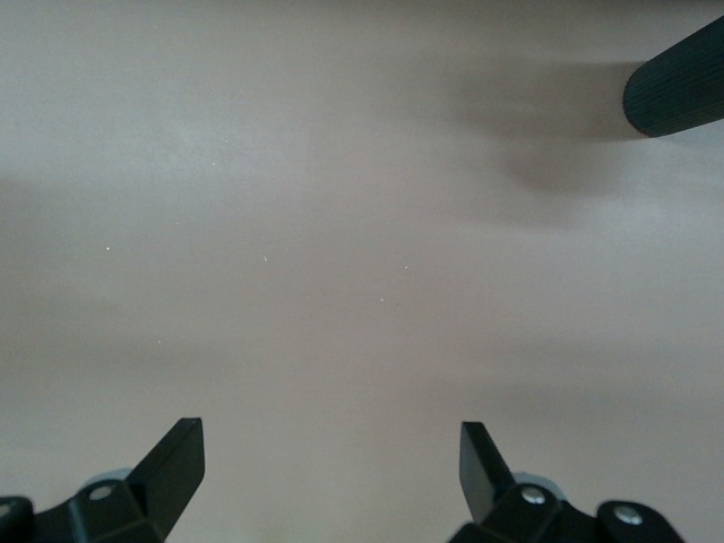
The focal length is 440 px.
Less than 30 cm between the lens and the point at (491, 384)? No.
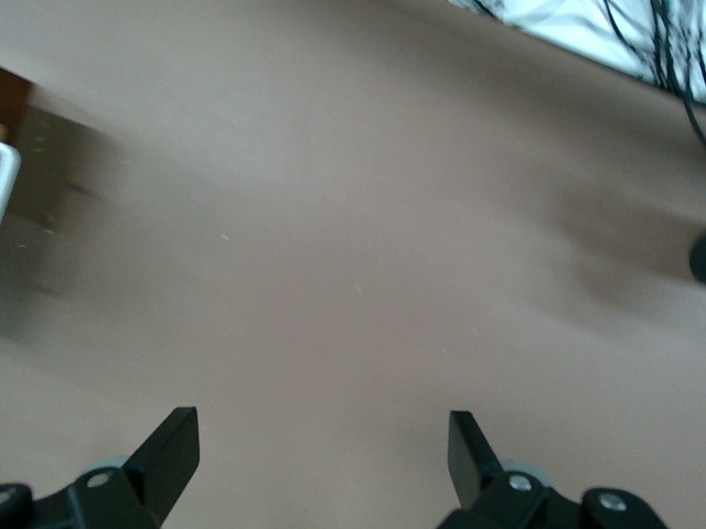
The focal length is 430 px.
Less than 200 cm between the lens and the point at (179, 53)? Yes.
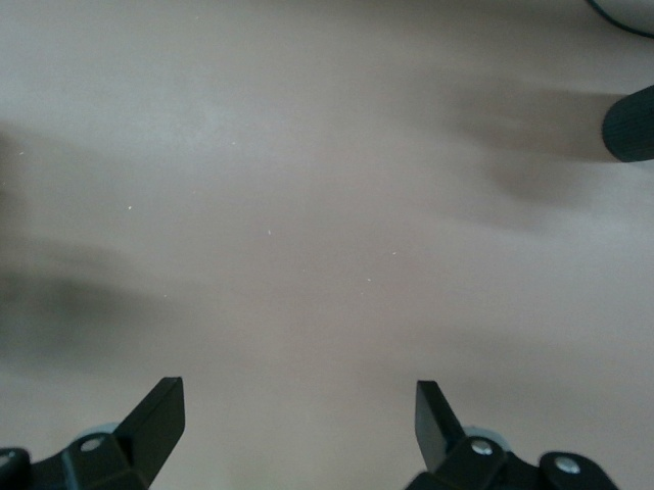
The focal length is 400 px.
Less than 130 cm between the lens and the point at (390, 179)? Yes.
